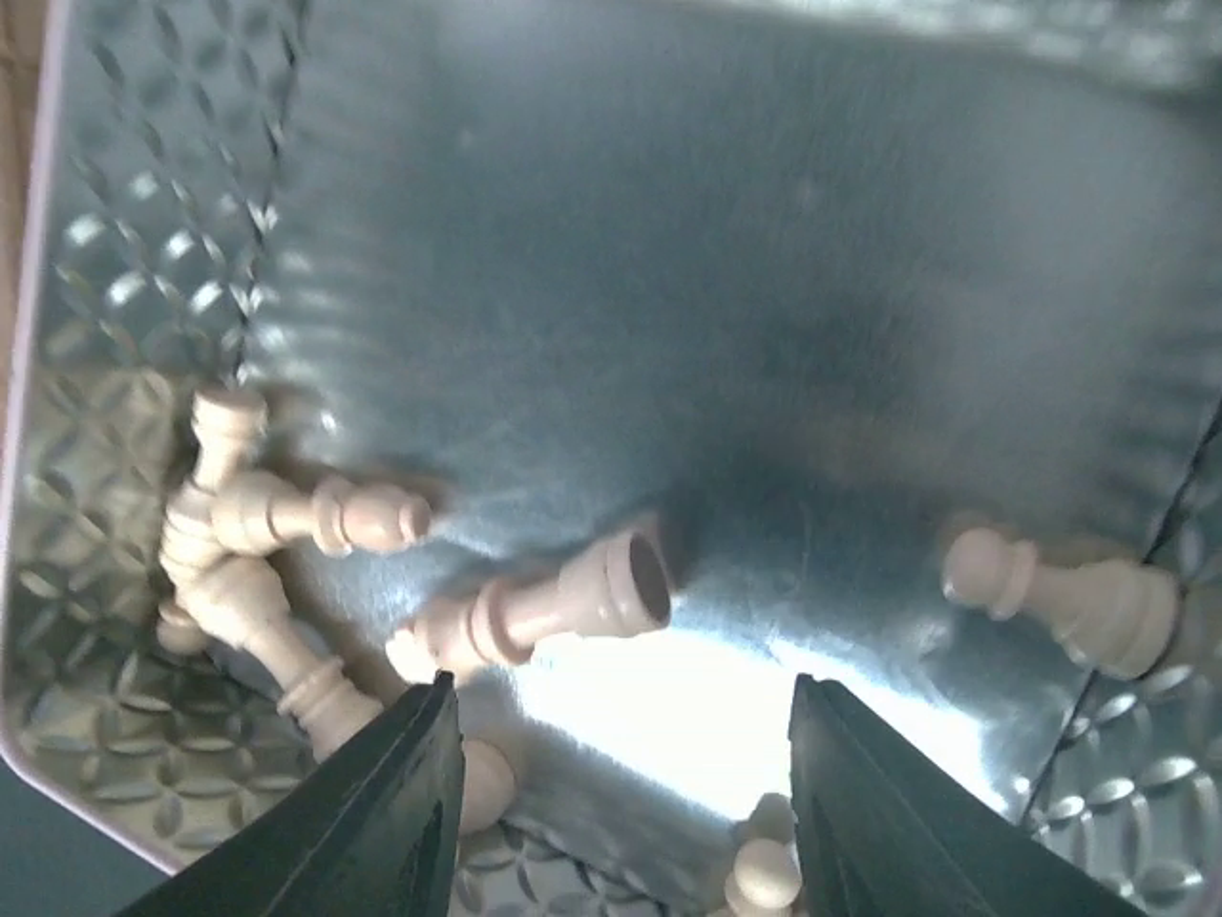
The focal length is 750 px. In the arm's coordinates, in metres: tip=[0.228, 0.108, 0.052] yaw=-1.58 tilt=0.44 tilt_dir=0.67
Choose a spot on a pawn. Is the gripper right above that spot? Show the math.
Pawn: at (1114, 610)
Spot straight below the gripper: (690, 617)
Error right in the picture ≈ 0.062 m
Error up in the picture ≈ 0.012 m
Picture right, in the arm's axes = (cos(yaw), sin(yaw)) = (cos(-1.58), sin(-1.58)) = (-0.009, -1.000)
Picture up, in the arm's axes = (-sin(yaw), cos(yaw)) = (1.000, -0.009)
Move = error right × picture right + error up × picture up = 0.062 × (-0.009, -1.000) + 0.012 × (1.000, -0.009) = (0.011, -0.062) m
Goal = tip + move = (0.228, 0.108) + (0.011, -0.062) = (0.239, 0.046) m
Distance to move = √(0.011² + (-0.062)²) = 0.063 m
Lined up (within 0.02 m)? 0.063 ≥ 0.02, so no
